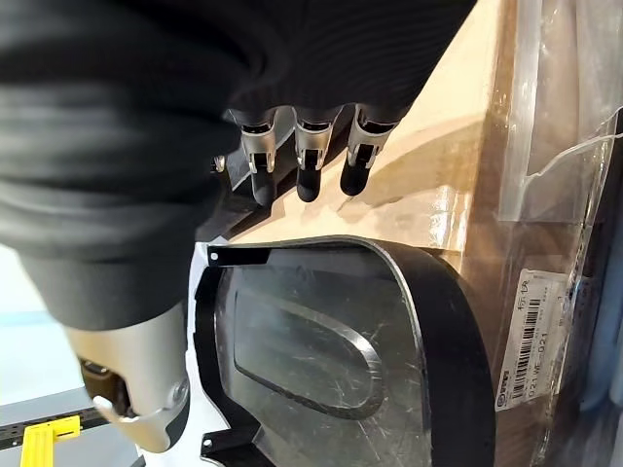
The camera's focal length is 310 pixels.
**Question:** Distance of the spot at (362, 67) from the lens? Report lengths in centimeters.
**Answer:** 6.5 cm.

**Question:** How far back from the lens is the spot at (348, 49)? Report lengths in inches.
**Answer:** The depth is 2.3 in.

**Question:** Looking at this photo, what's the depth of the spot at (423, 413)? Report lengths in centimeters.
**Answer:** Depth: 8.7 cm.

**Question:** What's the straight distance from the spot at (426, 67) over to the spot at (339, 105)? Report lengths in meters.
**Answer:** Roughly 0.021 m in a straight line.

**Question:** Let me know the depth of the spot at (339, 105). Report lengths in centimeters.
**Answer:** Close to 7.9 cm.

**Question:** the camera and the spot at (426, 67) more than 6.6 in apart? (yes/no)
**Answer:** No

